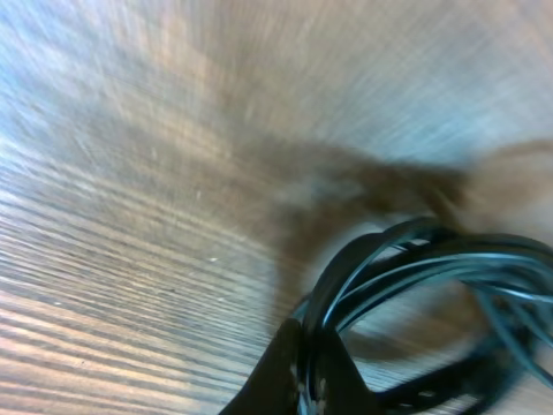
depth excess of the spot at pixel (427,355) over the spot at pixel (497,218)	3.4 cm
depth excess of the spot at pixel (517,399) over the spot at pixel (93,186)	8.9 cm
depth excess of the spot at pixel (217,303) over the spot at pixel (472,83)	2.2 cm
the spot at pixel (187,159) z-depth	8.8 cm
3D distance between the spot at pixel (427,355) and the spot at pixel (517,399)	7.7 cm
